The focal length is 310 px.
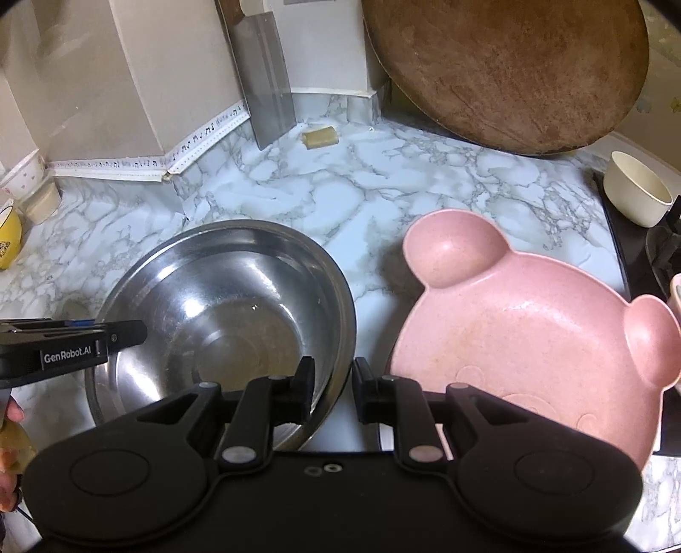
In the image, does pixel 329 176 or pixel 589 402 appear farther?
pixel 329 176

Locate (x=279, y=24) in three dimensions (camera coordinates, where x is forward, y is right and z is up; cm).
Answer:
(32.8, -7.7, 37.5)

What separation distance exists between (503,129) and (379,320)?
330mm

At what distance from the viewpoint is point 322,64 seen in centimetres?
36.8

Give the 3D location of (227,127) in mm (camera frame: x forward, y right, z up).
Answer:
(347, -133, 203)

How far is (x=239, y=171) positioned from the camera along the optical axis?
0.380m

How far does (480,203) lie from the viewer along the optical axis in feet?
1.014

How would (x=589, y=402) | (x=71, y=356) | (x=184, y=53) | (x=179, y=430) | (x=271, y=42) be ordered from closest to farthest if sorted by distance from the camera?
1. (x=179, y=430)
2. (x=71, y=356)
3. (x=589, y=402)
4. (x=184, y=53)
5. (x=271, y=42)

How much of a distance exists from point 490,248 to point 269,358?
0.164 meters

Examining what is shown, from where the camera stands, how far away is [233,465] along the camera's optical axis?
0.170 feet

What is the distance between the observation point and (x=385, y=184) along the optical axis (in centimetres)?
33.5

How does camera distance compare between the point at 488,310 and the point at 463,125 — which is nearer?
the point at 488,310

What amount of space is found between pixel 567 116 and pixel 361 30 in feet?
0.959

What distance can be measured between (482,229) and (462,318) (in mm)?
65

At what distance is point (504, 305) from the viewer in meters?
0.192

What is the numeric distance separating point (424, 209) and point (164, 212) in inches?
11.83

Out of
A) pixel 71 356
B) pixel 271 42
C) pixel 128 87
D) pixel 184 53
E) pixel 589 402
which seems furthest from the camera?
pixel 271 42

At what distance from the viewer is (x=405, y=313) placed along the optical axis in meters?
0.236

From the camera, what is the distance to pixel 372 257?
0.894 ft

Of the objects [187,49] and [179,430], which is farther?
[187,49]

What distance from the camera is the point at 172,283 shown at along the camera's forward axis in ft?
0.666

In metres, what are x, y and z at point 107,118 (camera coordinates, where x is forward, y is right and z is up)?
(0.261, -0.265, 0.200)

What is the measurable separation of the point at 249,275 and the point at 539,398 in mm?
209
